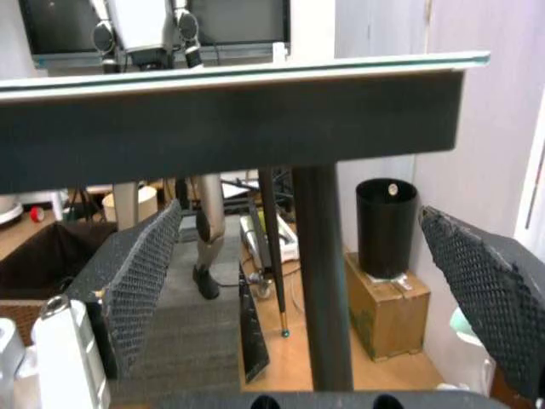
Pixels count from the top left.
What's the distance to pixel 90,69 from the camera position? I need it in mm.
2058 mm
Where along the depth axis is pixel 368,36, counting from the camera? I need it in mm.
1266 mm
Can you tell if pixel 392,95 is more than 400 mm away from the camera?
No
Estimate the camera's range to pixel 196,324. I need it in mm.
1028 mm
Less than 2000 mm between the lens and pixel 497,109?
Yes
Pixel 327,41 or pixel 406,129: which one is nearer the camera?
Pixel 406,129
